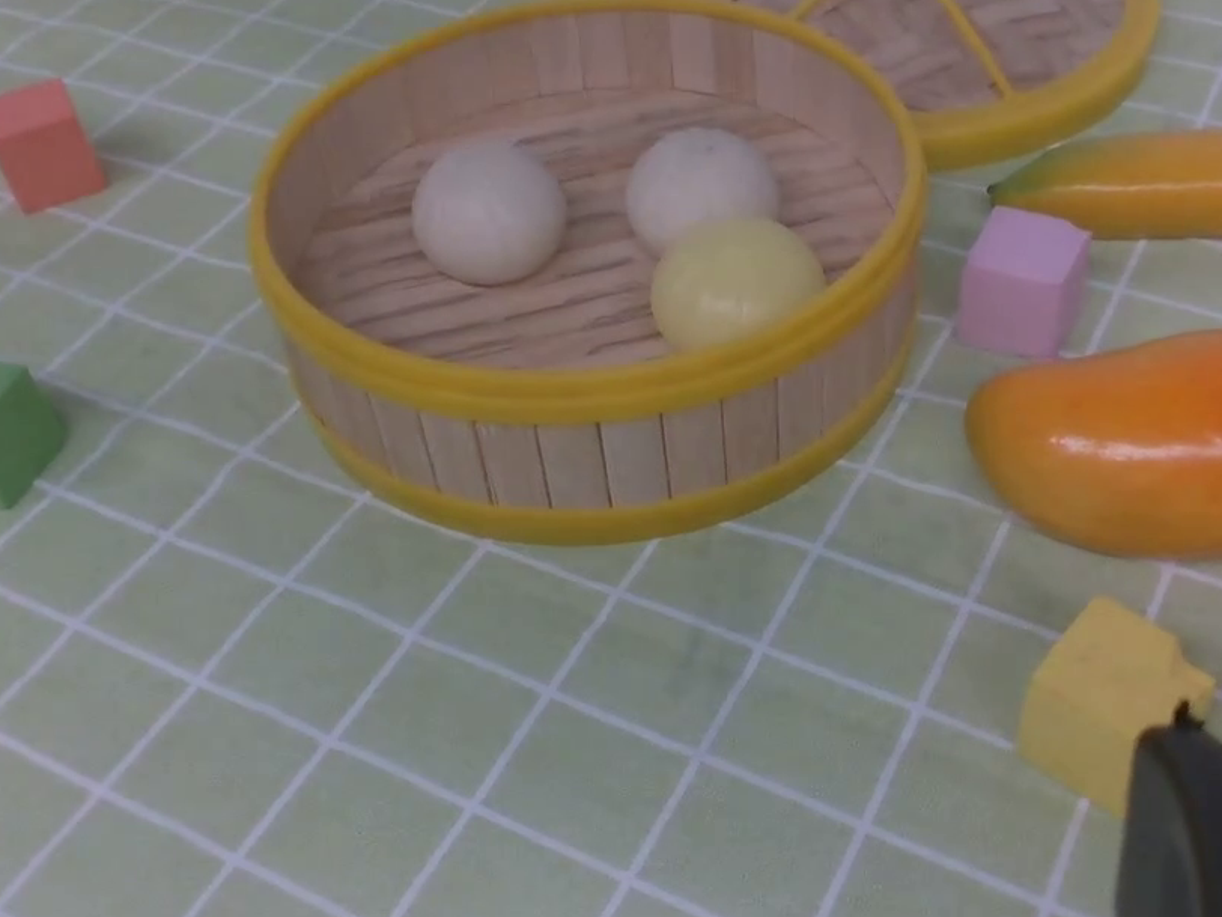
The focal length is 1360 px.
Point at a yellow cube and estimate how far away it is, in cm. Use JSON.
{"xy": [1100, 699], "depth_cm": 33.7}
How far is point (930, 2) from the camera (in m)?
0.579
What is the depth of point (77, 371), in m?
0.502
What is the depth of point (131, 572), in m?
0.433
